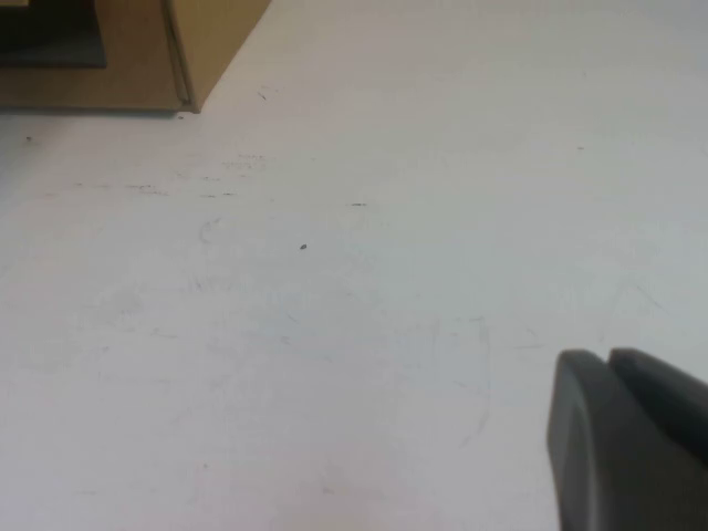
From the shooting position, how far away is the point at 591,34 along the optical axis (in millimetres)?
636

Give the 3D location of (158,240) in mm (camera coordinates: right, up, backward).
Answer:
(-113, 20, -407)

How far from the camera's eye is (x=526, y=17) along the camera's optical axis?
26.49 inches

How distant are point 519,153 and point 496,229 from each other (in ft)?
0.308

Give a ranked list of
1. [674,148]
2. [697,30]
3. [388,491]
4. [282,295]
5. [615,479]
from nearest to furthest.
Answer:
[615,479]
[388,491]
[282,295]
[674,148]
[697,30]

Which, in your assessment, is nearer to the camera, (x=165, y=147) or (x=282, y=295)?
(x=282, y=295)

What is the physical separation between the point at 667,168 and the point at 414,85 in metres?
0.210

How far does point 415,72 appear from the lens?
0.581m

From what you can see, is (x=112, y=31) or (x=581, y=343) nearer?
(x=581, y=343)

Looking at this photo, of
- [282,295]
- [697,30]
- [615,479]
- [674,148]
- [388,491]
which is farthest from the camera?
[697,30]

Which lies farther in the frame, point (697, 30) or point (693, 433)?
point (697, 30)

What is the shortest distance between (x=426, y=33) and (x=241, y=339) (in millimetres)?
422

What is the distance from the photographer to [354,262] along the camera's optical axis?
389 mm

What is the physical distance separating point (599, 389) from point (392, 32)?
1.978 ft

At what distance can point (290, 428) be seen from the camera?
30.2 cm

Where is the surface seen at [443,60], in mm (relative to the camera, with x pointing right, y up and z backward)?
(87, 190, -598)

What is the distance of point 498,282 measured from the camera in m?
0.373

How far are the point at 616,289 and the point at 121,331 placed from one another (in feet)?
0.875

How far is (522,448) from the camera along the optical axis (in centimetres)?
29.2

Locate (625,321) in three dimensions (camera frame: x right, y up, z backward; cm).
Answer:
(14.6, -2.5, -35.0)

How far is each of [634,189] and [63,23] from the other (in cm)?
41.2

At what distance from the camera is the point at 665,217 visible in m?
0.417

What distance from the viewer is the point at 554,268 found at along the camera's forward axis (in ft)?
1.252
